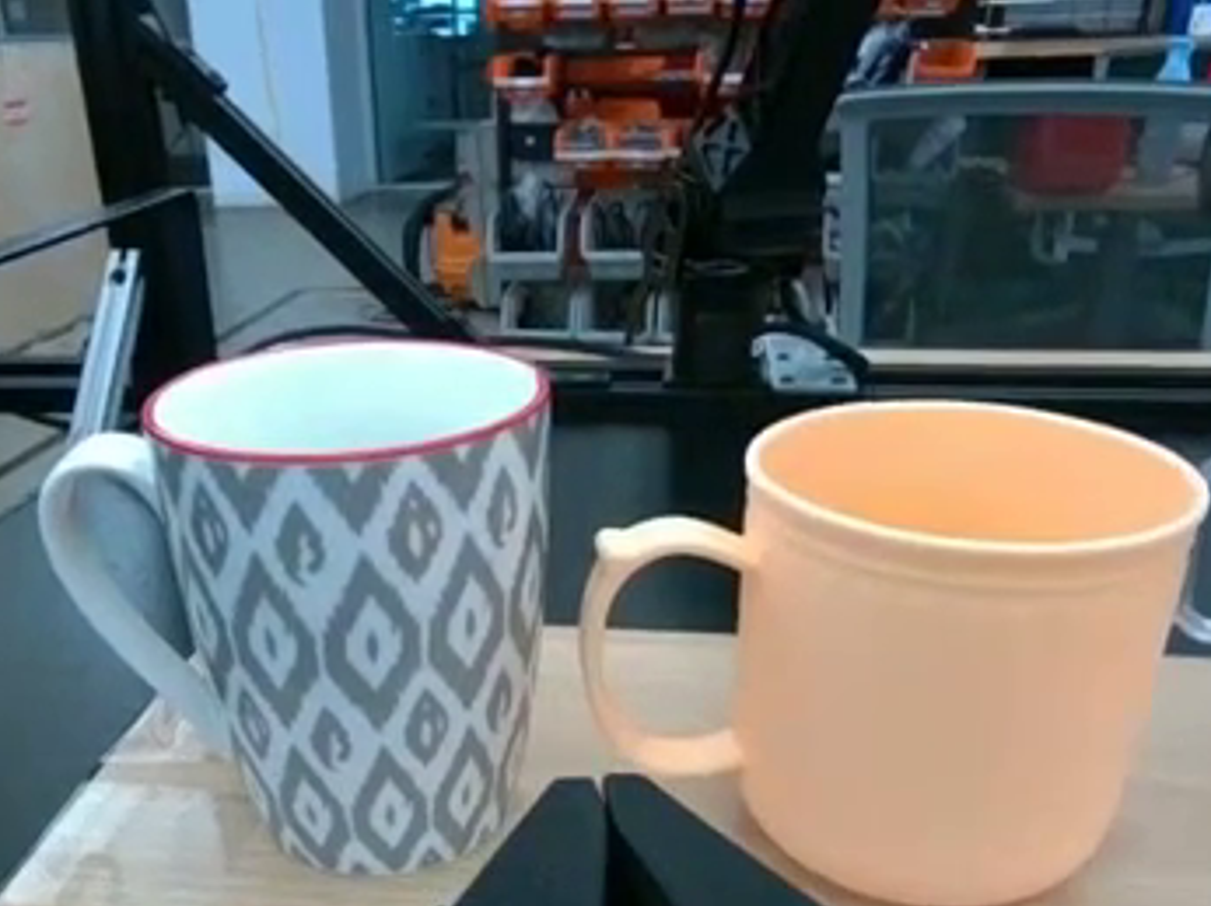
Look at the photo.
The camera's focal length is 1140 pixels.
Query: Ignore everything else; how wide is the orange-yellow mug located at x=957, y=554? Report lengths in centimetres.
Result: 11.0cm
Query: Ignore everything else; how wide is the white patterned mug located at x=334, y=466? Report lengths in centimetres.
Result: 10.7cm
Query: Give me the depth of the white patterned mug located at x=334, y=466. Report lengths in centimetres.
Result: 20.1cm
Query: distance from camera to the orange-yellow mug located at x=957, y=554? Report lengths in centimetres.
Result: 19.1cm
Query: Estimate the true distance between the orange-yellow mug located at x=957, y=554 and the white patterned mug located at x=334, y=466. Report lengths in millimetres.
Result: 108mm
